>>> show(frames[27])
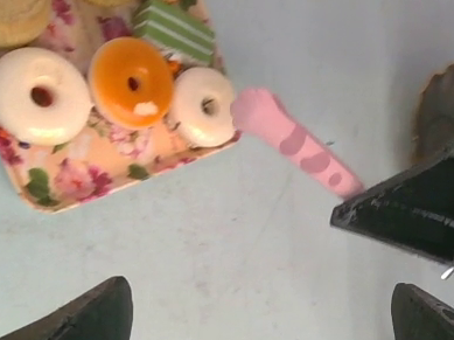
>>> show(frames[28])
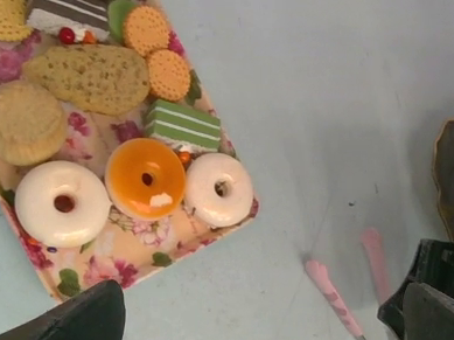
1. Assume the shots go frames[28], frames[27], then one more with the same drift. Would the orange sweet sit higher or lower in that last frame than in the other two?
higher
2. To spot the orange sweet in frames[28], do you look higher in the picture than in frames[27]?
no
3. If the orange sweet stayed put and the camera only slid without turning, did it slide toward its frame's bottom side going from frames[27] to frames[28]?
no
